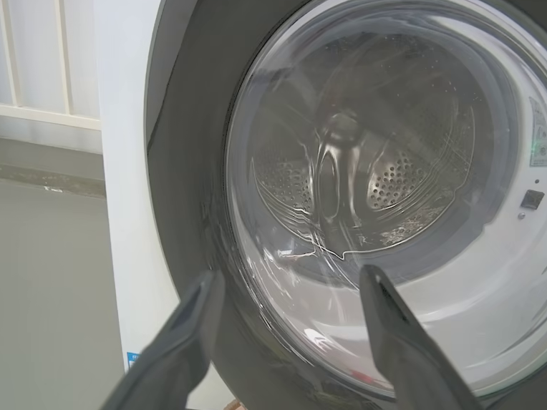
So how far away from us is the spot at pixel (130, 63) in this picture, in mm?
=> 335 mm
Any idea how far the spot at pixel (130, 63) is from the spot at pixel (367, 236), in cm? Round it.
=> 31 cm
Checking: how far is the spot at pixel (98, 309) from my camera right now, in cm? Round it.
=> 76 cm
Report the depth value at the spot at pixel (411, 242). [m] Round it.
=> 0.42 m
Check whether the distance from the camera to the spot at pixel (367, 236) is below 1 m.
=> yes
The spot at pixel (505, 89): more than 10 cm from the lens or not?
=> yes
